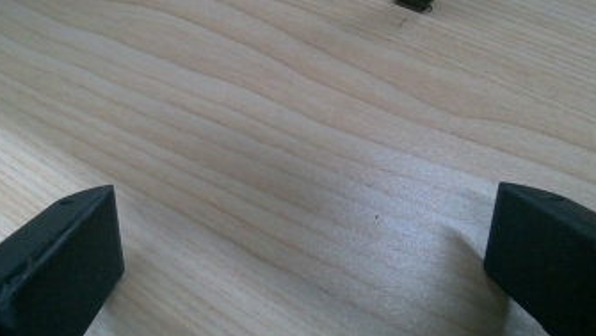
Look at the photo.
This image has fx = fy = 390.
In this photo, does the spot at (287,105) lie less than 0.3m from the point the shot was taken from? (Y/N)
Y
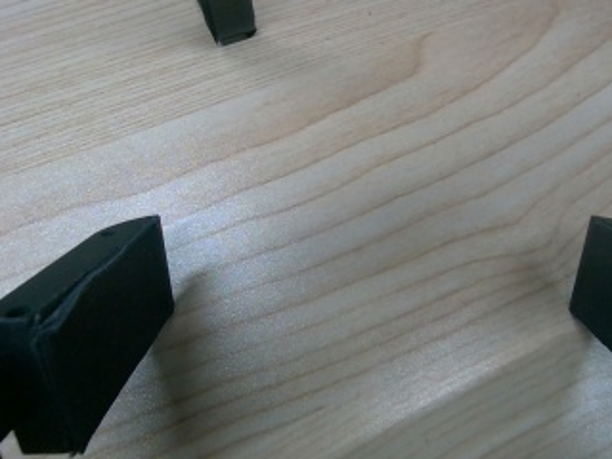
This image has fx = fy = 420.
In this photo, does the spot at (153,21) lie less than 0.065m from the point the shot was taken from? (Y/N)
N
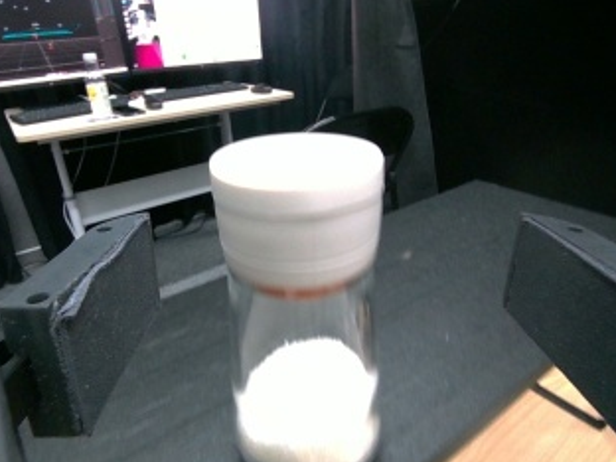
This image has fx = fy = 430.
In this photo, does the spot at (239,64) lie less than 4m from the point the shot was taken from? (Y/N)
Y
